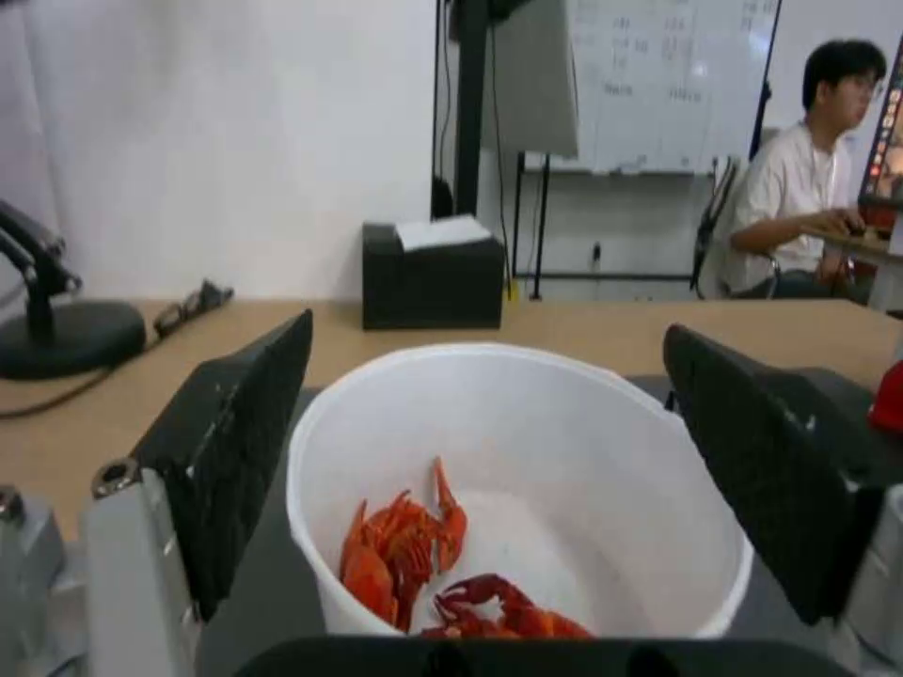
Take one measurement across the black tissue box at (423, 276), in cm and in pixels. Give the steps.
True size ~ 20.0 cm
Endpoints: (363, 276), (502, 276)
Apparent size = 502 - 363 = 139 px
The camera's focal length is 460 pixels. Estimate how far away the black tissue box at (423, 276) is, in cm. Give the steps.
Distance = focal length * true size / apparent size = 460 * 20.0 / 139 = 66.2 cm
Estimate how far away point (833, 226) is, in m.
1.61
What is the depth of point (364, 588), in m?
0.23
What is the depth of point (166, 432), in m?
0.09
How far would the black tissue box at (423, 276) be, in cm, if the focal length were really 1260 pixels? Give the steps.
Distance = focal length * true size / apparent size = 1260 * 20.0 / 139 = 181.3 cm
